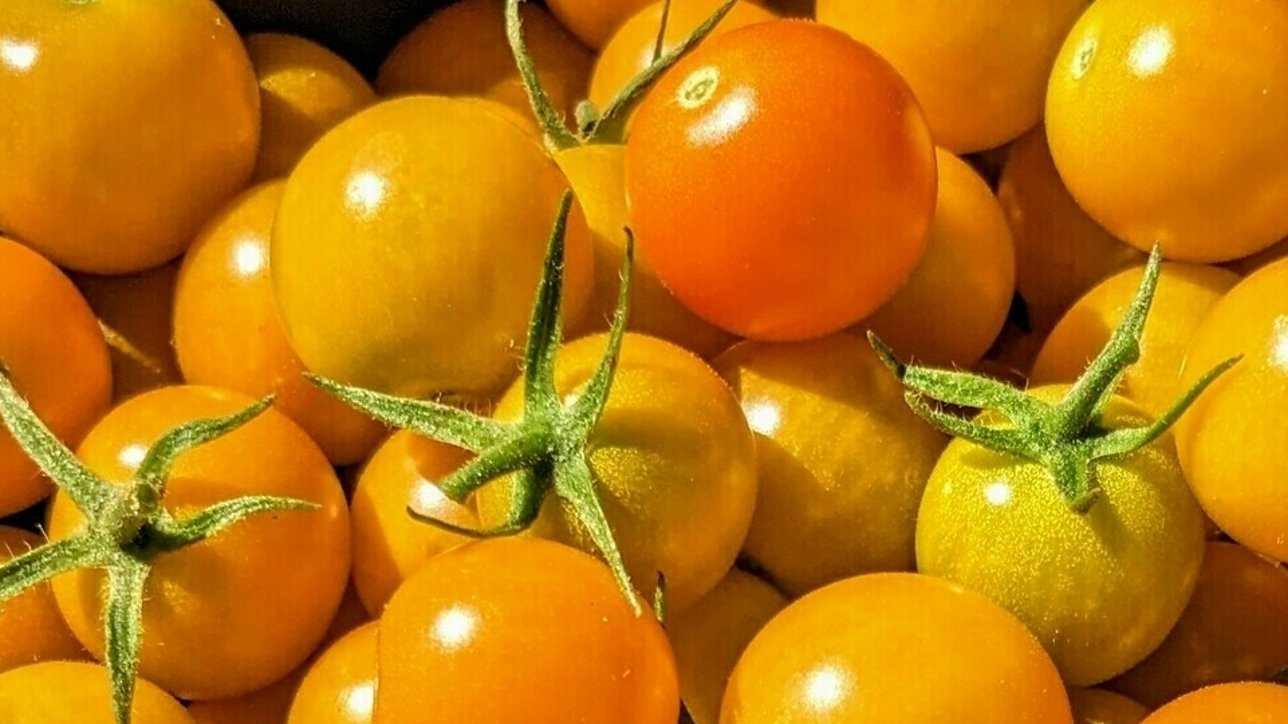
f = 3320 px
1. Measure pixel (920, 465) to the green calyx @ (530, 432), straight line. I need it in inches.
1.3
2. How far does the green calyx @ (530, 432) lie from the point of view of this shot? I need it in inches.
8.8
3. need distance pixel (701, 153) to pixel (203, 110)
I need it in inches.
1.8
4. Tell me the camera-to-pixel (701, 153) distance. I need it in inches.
9.0
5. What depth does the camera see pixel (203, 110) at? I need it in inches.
9.9
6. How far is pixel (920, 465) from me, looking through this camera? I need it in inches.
9.6
